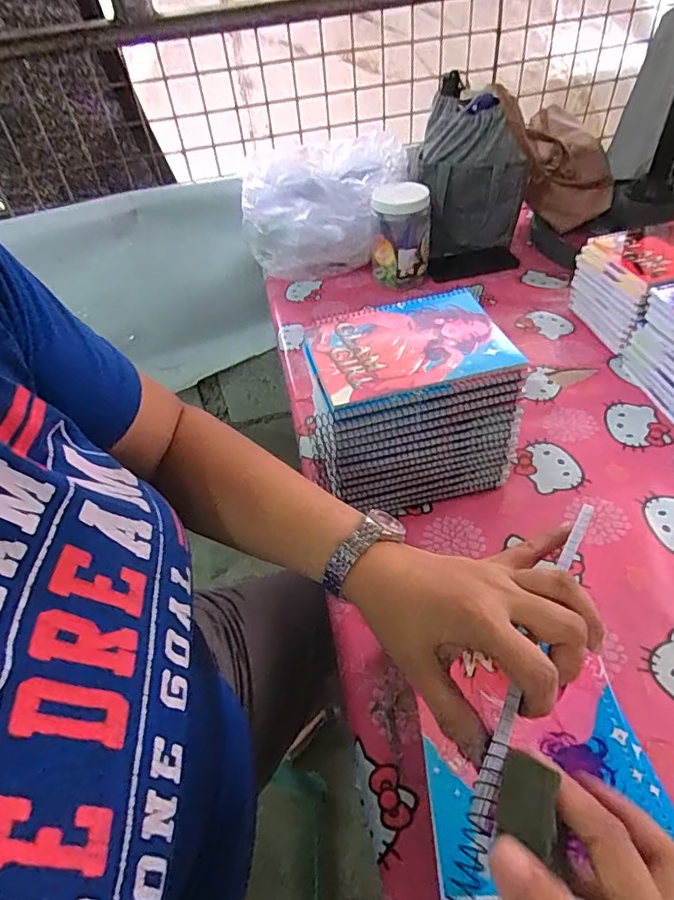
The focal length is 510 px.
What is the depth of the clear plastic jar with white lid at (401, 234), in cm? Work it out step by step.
Opposite edges: (401, 181), (401, 287)
Actual span ≈ 18.7 cm
Span in pixels = 287 - 181 = 106 px
Depth = focal length × actual span / span in pixels = 510 × 18.7 / 106 = 90.0 cm
